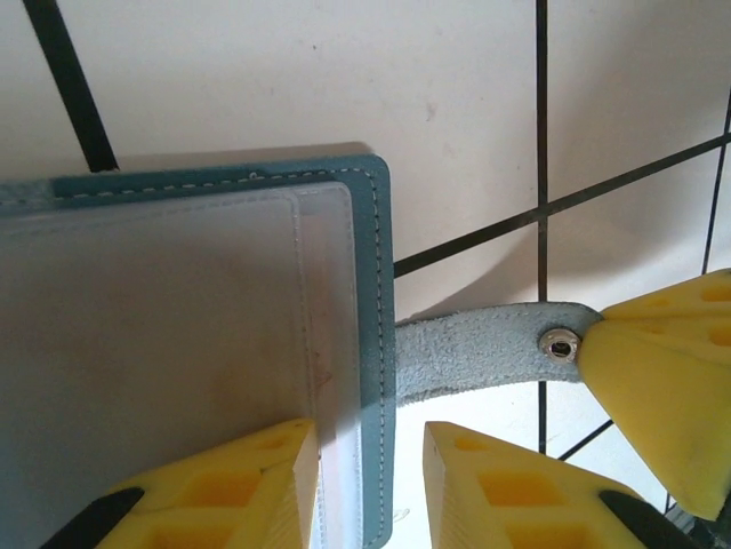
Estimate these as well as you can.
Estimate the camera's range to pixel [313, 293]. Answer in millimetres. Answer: 90 millimetres
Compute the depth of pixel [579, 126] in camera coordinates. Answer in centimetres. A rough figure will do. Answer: 12 centimetres
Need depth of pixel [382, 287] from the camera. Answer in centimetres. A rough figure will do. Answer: 10 centimetres
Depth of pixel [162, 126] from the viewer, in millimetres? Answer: 73 millimetres
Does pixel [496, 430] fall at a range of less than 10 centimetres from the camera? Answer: no
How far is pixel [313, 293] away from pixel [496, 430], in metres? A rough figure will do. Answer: 0.09 metres
